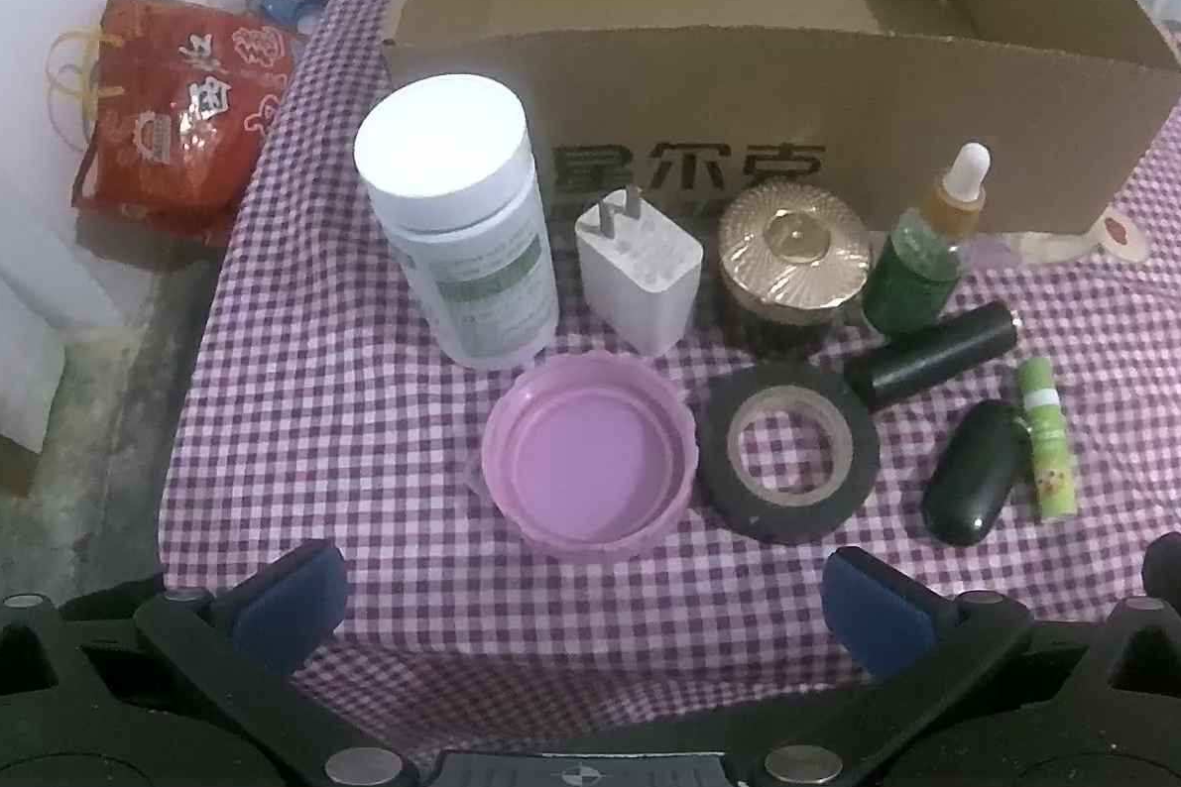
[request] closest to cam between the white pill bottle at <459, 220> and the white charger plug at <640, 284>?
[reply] the white pill bottle
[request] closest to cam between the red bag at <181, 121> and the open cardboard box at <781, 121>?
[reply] the open cardboard box
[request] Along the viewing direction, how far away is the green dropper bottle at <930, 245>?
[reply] 227 mm
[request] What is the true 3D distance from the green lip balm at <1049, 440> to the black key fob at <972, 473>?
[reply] 38 mm
